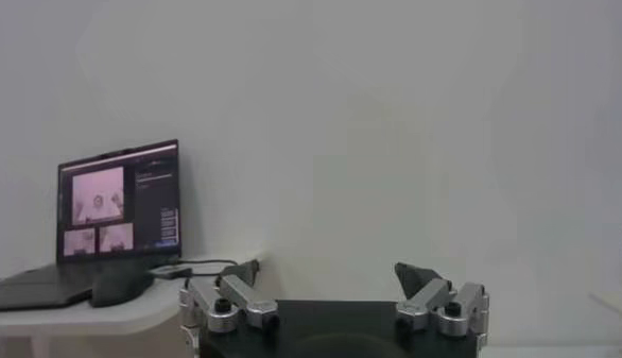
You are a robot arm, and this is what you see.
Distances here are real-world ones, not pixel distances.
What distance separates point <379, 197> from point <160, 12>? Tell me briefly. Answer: approx 63.6 centimetres
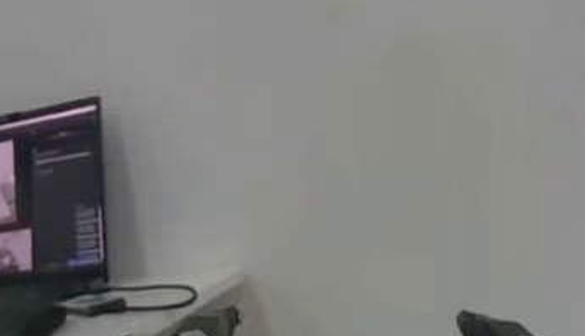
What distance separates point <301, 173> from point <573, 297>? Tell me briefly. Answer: approx 34.2 centimetres
